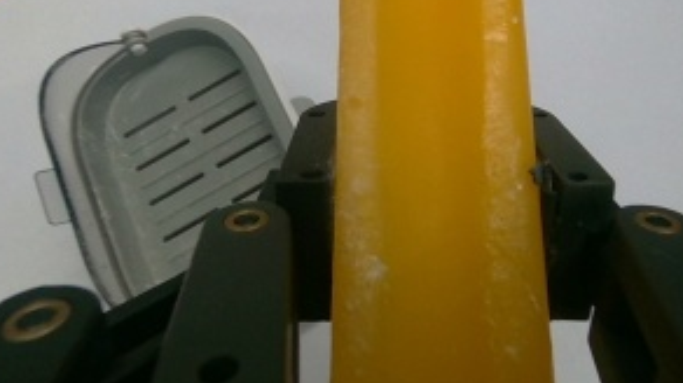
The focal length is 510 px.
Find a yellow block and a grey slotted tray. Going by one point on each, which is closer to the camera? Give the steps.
Yellow block: pixel (440, 311), depth ≈ 7.2 cm
Grey slotted tray: pixel (169, 124), depth ≈ 21.0 cm
Comparison: 7.2 < 21.0
Closer to the camera: yellow block
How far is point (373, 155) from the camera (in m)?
0.08
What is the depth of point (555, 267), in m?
0.08
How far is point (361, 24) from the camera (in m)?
0.09
